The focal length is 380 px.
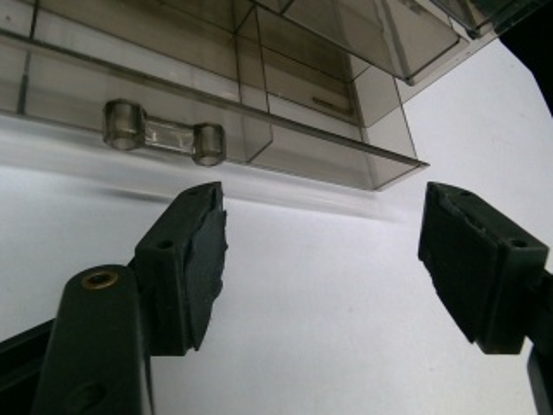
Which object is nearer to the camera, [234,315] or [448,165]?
[234,315]

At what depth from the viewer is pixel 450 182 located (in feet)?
0.80

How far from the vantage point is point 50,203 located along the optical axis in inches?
4.00

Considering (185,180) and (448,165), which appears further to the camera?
(448,165)

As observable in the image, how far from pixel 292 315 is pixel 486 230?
0.08m

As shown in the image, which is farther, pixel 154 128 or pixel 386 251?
pixel 386 251

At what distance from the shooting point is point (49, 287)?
94 millimetres

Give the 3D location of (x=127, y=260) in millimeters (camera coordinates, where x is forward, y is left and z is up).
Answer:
(107, 42, -15)

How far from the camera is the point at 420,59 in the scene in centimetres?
15.7

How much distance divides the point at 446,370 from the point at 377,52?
0.483ft

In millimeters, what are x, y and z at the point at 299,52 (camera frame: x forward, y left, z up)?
(191, -12, 80)

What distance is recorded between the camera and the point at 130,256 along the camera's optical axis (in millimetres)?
108

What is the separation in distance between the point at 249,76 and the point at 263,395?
0.398 feet

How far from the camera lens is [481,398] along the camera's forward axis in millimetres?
179

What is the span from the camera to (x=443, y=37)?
0.15 meters

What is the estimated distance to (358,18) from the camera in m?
0.14

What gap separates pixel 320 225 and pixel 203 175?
0.05 meters

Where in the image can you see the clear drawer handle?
[166, 137]
